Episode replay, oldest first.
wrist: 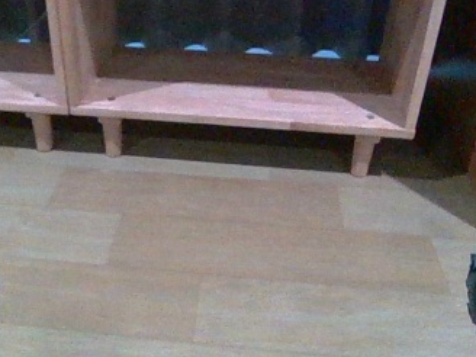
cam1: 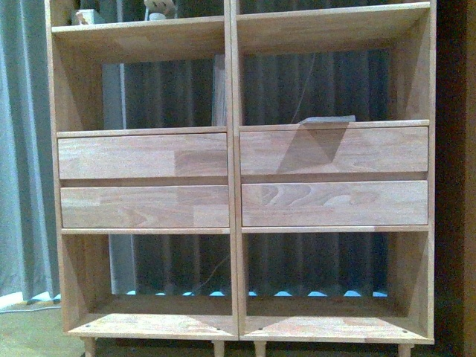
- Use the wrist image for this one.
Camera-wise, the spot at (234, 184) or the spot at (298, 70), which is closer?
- The spot at (234, 184)
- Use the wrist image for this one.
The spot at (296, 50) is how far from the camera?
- About 1.317 meters
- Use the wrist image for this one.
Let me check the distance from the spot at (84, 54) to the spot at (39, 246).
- About 0.394 meters
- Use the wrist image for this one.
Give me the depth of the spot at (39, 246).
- About 0.862 meters
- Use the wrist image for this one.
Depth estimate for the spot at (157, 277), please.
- About 0.830 meters
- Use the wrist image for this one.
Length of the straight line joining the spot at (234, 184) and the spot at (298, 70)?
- About 0.342 meters
